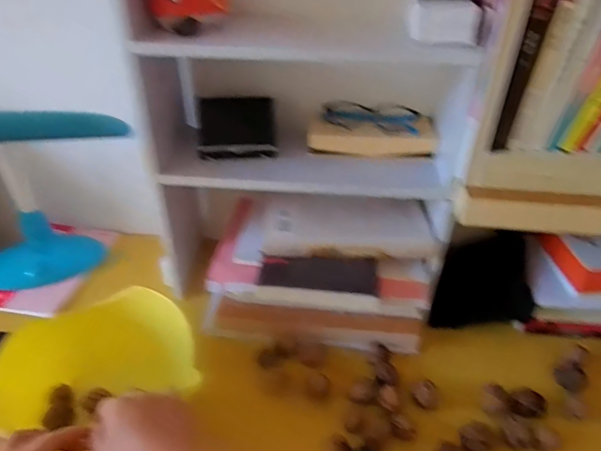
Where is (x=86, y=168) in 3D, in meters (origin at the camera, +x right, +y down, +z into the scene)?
(-0.361, -0.095, 0.780)

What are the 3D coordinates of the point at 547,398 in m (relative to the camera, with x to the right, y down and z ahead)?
(0.297, 0.208, 0.566)

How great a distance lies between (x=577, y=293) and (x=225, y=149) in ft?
1.666

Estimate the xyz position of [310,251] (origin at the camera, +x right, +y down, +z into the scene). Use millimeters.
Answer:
(13, 33, 597)

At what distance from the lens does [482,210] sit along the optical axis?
0.534m

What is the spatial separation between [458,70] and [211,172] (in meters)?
0.321

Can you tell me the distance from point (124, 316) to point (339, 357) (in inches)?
11.40

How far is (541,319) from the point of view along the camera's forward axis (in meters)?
0.656

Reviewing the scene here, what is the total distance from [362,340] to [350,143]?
268 mm

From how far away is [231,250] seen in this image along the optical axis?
2.130 ft

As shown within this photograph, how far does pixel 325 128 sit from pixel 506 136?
0.237 meters

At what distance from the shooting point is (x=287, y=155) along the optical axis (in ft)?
2.050

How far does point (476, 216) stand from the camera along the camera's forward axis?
53.5 centimetres

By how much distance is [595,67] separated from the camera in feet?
1.532

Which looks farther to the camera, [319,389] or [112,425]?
[319,389]

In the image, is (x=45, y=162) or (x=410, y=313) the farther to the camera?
(x=45, y=162)

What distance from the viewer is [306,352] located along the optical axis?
24.64 inches

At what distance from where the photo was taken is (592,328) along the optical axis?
0.667 metres

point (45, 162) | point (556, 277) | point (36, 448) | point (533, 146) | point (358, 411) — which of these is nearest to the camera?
point (36, 448)

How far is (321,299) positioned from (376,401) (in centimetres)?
13.8

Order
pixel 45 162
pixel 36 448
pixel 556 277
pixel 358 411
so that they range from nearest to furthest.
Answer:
1. pixel 36 448
2. pixel 358 411
3. pixel 556 277
4. pixel 45 162

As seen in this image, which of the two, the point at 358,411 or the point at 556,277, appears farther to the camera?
the point at 556,277

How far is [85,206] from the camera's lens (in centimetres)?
81.5
